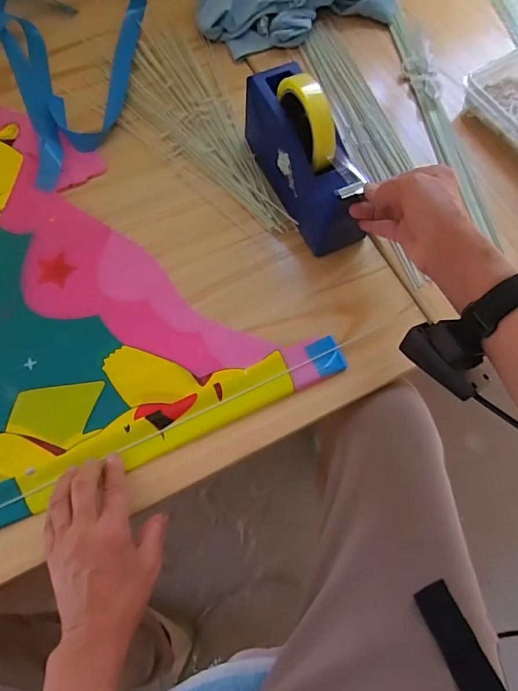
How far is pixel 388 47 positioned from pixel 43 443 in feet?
2.298

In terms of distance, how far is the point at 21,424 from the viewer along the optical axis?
47.2 cm

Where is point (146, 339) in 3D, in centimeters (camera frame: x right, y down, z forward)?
(-12.4, -0.7, 50.7)

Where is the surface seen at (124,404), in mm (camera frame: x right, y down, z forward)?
(-141, 62, 479)

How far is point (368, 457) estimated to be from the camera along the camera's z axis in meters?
0.467

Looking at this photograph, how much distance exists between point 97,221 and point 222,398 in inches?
10.57

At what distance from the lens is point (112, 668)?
1.120 feet

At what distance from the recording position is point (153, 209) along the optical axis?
0.564m

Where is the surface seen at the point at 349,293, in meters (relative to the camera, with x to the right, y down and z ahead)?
(0.103, -0.060, 0.520)

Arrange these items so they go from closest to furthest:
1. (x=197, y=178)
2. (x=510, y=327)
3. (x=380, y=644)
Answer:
(x=510, y=327)
(x=380, y=644)
(x=197, y=178)

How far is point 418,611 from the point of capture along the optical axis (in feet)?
1.271

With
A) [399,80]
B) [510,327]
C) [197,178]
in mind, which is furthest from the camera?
[399,80]

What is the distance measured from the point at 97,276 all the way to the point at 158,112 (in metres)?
0.248

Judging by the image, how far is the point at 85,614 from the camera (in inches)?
14.16

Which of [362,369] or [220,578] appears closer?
[362,369]

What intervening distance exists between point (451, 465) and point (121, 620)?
837mm

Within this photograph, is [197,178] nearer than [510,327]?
No

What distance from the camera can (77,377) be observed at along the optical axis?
1.599 feet

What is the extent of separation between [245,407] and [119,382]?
0.137m

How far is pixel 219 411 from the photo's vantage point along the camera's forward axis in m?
0.477

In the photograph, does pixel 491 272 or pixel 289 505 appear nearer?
pixel 491 272

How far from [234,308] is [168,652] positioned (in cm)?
58.4

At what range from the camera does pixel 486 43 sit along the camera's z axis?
0.679m
